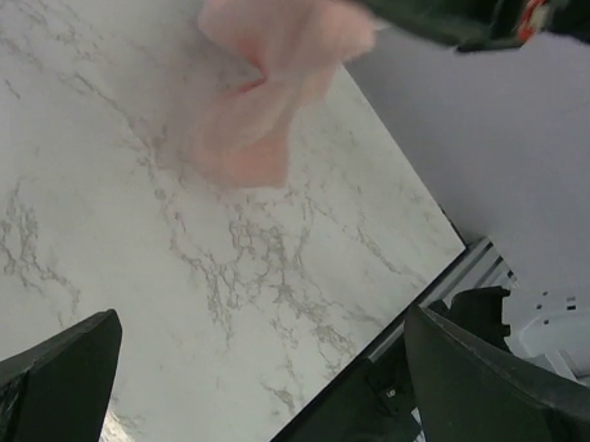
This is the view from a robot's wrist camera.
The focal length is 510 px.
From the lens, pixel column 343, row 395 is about fifty-seven centimetres away.
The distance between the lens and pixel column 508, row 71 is seventy-seven centimetres.
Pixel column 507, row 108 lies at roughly seventy-nine centimetres from the camera.
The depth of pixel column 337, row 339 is sixty centimetres.
